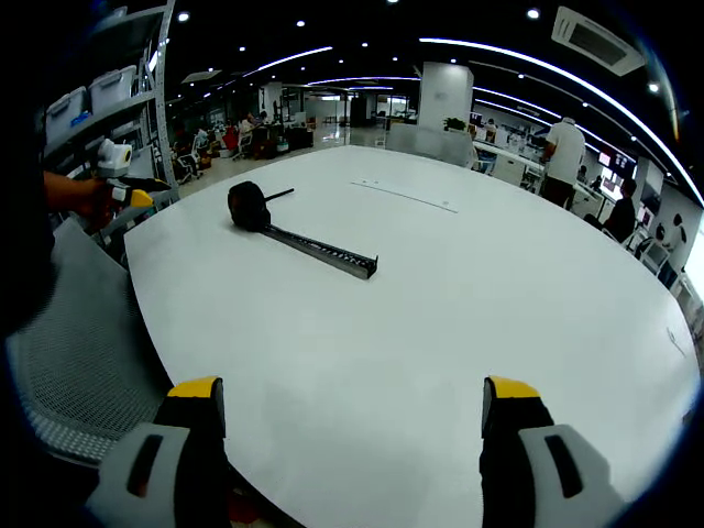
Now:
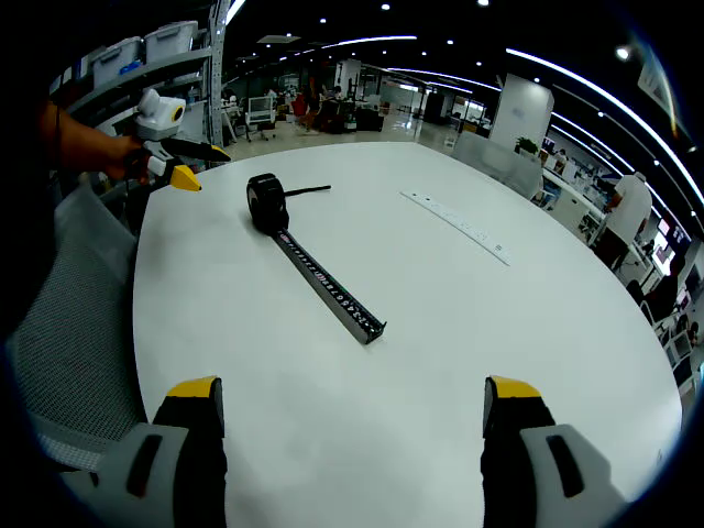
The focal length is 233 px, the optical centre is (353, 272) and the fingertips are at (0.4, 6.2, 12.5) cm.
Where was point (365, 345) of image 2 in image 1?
[366, 280]
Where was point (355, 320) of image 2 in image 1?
[353, 264]
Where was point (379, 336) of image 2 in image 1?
[375, 270]
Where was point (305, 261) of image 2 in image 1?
[296, 240]
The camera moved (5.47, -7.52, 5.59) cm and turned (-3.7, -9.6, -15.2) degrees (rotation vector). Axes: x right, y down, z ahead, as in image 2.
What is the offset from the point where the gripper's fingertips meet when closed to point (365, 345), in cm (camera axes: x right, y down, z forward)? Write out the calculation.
Match in image 1: (366, 280)
Lens distortion: small
With the camera's turn undone = (366, 280) rotated by (3.7, 9.6, 15.2) degrees = (405, 274)
Shift in y = 274 - 345 = -71 px
Pixels from centre = 274 - 272 = 2 px
Depth = (focal length * move down - pixels from centre * move ahead) / shift = (233 * (-7.52) - 2 * 5.59) / (-71) = (-1752.16 - 11.18) / (-71) = -1763.34 / (-71) = 24.8 cm
Right of the camera ≈ 1.3 cm
Down from the camera ≈ 8.1 cm
Offset = (right, down, depth) - fingertips = (1.3, 8.1, 24.8) - (0.4, 6.2, 12.5) = (0.9, 1.9, 12.3) cm
Between the fingers? no
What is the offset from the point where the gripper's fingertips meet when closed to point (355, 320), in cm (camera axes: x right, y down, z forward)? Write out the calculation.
Match in image 1: (353, 264)
Lens distortion: small
With the camera's turn undone = (353, 264) rotated by (3.7, 9.6, 15.2) degrees = (396, 254)
Shift in y = 254 - 320 = -66 px
Pixels from centre = 254 - 272 = -18 px
Depth = (focal length * move down - pixels from centre * move ahead) / shift = (233 * (-7.52) - (-18) * 5.59) / (-66) = (-1752.16 - (-100.62)) / (-66) = -1651.54 / (-66) = 25.0 cm
Right of the camera = (x - centre x) * depth / focal length = (355 - 353) * 25.0 / 233 = 0.2 cm
Down from the camera = (y - centre y) * depth / focal length = (320 - 272) * 25.0 / 233 = 5.2 cm
Offset = (right, down, depth) - fingertips = (0.2, 5.2, 25.0) - (0.4, 6.2, 12.5) = (-0.2, -1.0, 12.5) cm
Between the fingers? no
